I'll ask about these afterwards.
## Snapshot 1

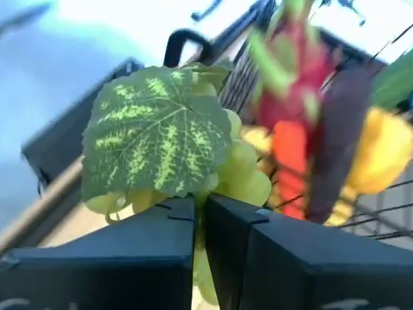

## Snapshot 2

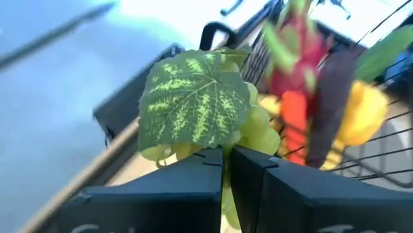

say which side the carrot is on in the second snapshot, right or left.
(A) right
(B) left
(A) right
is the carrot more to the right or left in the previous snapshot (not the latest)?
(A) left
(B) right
(B) right
